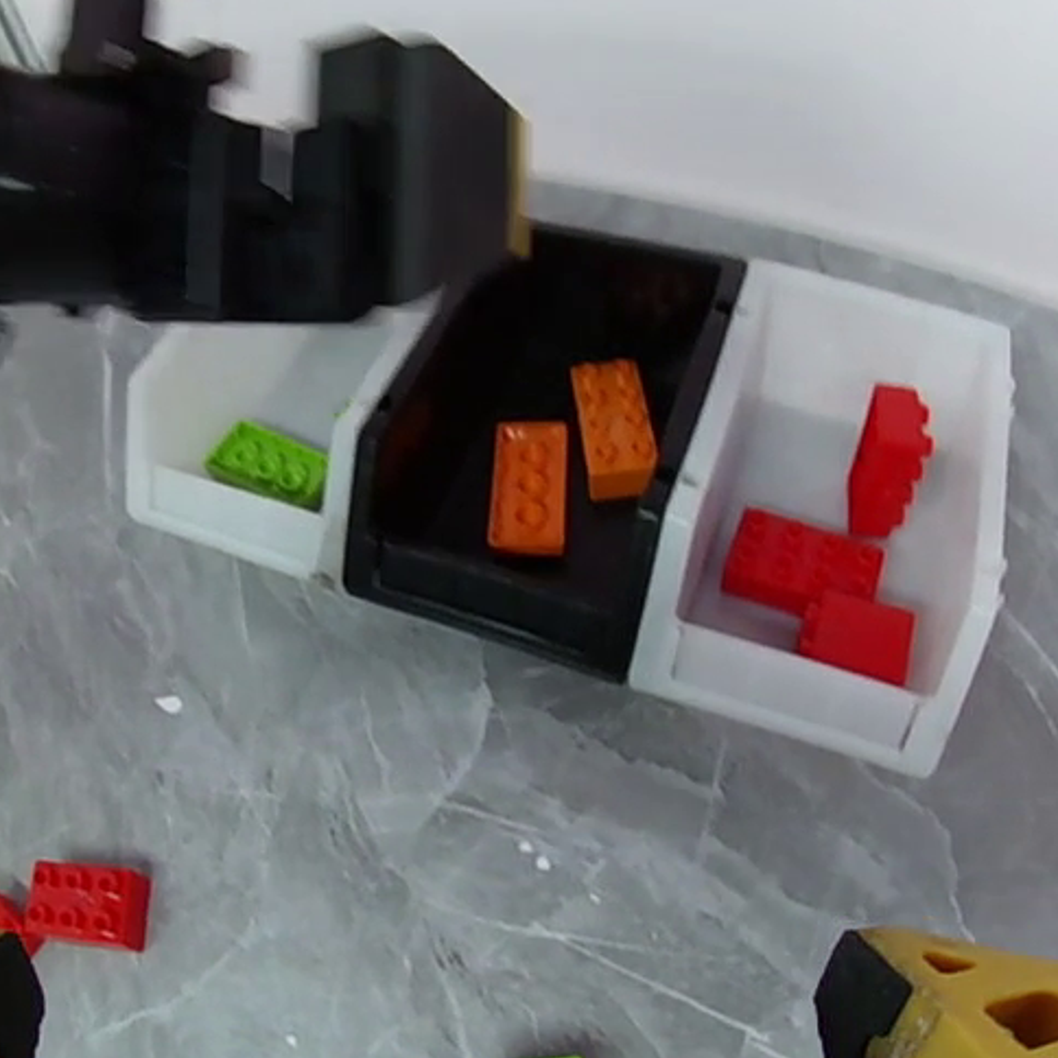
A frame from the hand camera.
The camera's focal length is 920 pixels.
Q: How far does the white container at (814, 339) lie from the point of view of this shot?
A. 9.4 inches
B. 33.9 inches
C. 22.1 inches
D. 14.4 inches
A: D
Q: Across, is the orange studded brick at (527, 497) bigger than 2 inches?
A. Yes
B. No
A: B
Q: Which object lies further away from the lens, the bright green lego at (254, 460) or the red lego at (79, 901)?
A. the red lego
B. the bright green lego
A: B
Q: What's the depth to the orange studded brick at (527, 497)?
A. 9.4 inches
B. 15.5 inches
A: B
